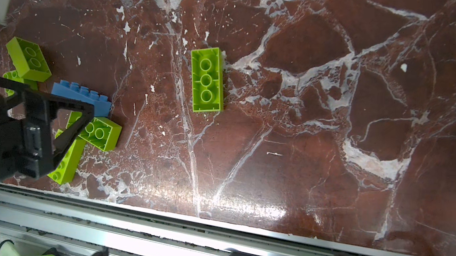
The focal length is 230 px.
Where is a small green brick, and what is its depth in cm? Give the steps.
Position in the image: (28, 60)
Endpoints: (15, 66), (41, 53)
Size in the image = sqrt((41 - 15)^2 + (66 - 53)^2) = 29 px
Actual size: about 3.8 cm
Depth = focal length * actual size / size in the image = 230 * 3.8 / 29 = 30.1 cm
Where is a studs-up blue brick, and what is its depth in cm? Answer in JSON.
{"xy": [64, 89], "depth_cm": 28.0}
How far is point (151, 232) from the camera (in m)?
0.298
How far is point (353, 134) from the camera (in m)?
0.237
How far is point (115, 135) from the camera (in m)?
0.288
